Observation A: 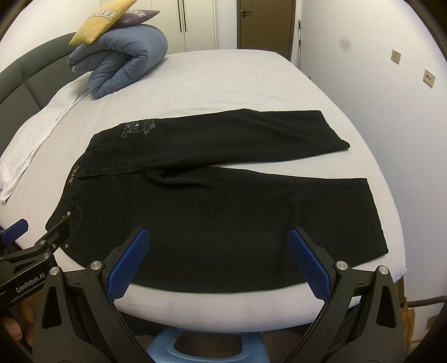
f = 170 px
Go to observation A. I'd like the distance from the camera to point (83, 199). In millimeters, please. 381 mm
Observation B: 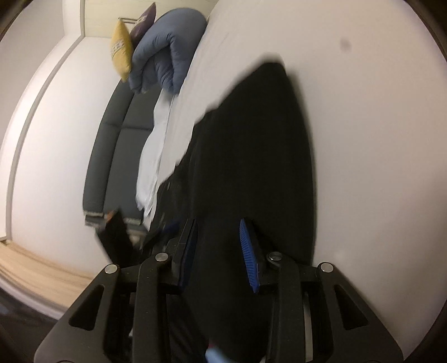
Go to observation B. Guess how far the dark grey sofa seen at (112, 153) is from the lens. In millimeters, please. 1578 mm
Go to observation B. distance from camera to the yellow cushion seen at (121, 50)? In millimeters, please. 799 mm
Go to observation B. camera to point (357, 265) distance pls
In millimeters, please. 64 mm
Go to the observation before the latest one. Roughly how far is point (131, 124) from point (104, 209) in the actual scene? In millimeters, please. 365 mm
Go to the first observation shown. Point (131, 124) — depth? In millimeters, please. 583 mm
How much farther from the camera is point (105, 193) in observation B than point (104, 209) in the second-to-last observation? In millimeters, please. 1151 mm
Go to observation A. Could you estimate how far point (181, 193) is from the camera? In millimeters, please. 392 mm
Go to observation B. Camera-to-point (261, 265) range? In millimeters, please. 77 mm
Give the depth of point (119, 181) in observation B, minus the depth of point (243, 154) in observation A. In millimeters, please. 1112 mm
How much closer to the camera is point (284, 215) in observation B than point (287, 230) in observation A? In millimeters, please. 203 mm
